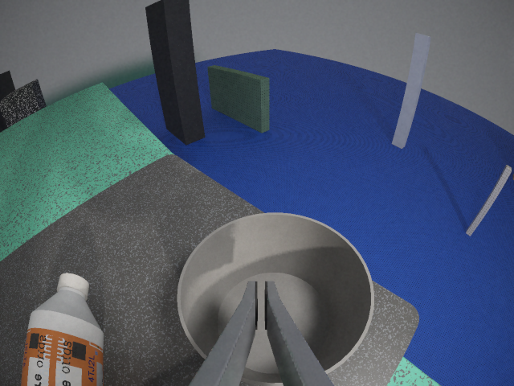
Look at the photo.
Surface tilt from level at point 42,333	9 degrees
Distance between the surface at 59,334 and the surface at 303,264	20.1 centimeters
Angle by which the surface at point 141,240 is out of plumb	90 degrees
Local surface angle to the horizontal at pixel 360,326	83 degrees
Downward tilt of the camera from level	41 degrees
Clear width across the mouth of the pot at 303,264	11.7 centimeters
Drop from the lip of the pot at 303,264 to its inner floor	6.3 centimeters
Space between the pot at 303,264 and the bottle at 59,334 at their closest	8.2 centimeters
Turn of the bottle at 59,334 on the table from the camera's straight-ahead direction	12 degrees
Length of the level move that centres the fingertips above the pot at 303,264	1.3 centimeters
